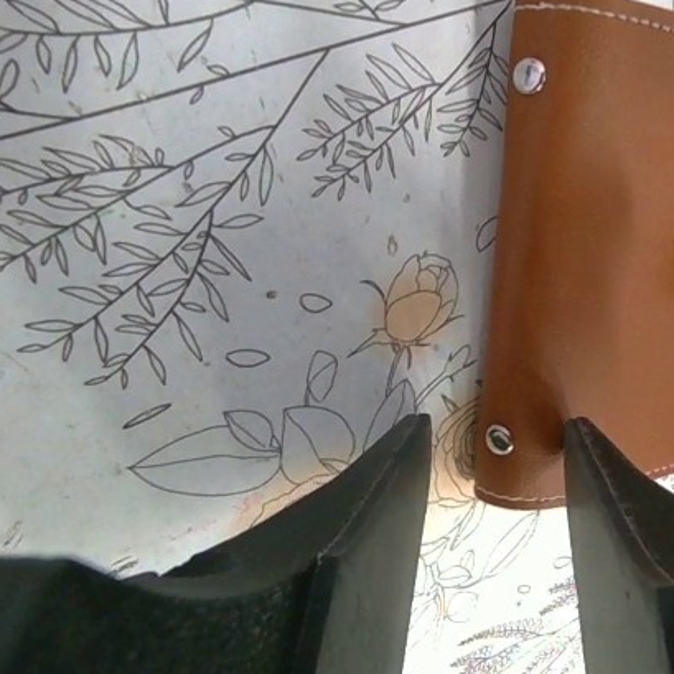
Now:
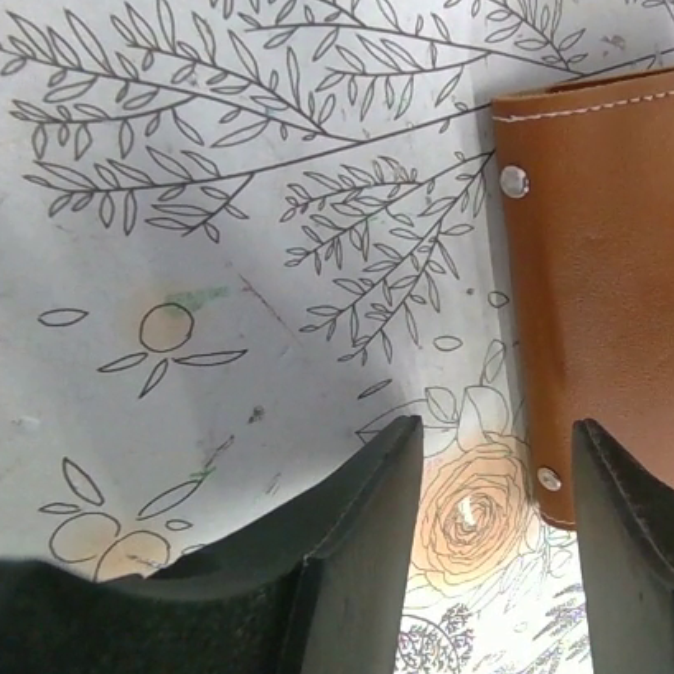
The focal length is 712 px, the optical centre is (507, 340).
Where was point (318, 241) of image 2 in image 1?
[27, 242]
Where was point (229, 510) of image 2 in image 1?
out of view
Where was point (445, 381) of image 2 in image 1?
[252, 403]
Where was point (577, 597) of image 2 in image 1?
[494, 643]
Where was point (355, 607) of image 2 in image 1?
on the gripper
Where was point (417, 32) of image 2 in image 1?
out of view
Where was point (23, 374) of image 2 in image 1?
out of view
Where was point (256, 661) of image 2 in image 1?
on the gripper
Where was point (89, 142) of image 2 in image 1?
out of view
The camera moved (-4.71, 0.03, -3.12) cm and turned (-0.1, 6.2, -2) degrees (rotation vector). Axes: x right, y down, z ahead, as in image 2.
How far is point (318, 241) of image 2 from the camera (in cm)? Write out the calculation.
Same point in image 1: (27, 242)
Lens distortion: too large to triangulate
Depth ~ 12.6 cm
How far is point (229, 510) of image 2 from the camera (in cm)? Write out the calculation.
Same point in image 1: out of view, so can't triangulate
Depth ~ 12.9 cm
